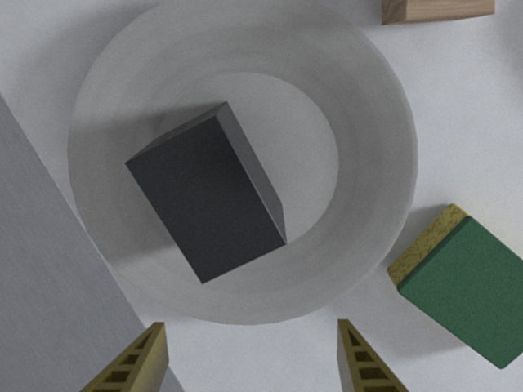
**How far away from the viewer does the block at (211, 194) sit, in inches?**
8.0 in

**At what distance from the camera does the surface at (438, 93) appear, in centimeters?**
25.2 cm

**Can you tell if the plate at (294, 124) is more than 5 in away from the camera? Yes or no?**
Yes

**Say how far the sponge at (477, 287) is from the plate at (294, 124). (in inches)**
5.9 in

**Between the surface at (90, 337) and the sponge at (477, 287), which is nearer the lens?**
The sponge at (477, 287)

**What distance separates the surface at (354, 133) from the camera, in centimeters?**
25.1 cm

